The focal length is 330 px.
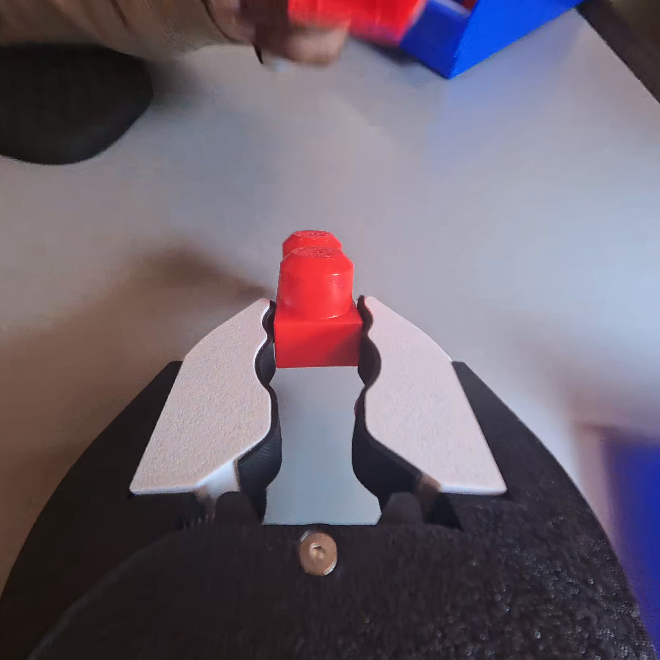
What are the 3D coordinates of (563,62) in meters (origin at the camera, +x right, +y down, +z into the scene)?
(0.223, -0.259, 0.319)

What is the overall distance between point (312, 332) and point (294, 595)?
0.077 metres

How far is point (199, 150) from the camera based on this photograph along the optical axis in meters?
0.246

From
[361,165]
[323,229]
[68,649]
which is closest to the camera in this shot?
[68,649]

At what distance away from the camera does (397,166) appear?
0.827 ft

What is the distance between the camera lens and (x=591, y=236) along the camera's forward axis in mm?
236

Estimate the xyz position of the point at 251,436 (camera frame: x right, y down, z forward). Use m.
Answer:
(-0.018, 0.023, 0.072)

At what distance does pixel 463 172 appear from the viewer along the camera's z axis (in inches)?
9.97

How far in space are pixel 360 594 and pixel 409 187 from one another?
25.0 centimetres

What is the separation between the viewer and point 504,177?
10.00 inches

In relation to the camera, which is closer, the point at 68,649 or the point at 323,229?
the point at 68,649

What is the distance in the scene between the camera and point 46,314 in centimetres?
18.6

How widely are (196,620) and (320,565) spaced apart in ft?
0.064

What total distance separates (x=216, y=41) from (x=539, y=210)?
253 mm

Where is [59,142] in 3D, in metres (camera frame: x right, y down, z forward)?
(-0.192, -0.133, 0.221)

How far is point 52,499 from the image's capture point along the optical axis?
5.9 centimetres

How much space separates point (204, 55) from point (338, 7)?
0.300 metres

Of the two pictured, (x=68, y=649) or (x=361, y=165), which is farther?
(x=361, y=165)

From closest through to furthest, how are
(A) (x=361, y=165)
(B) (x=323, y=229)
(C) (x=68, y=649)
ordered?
(C) (x=68, y=649) → (B) (x=323, y=229) → (A) (x=361, y=165)

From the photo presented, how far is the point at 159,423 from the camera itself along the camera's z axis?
7.4 cm

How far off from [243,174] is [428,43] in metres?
0.199

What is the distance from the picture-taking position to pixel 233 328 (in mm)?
107

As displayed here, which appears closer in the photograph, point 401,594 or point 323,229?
point 401,594
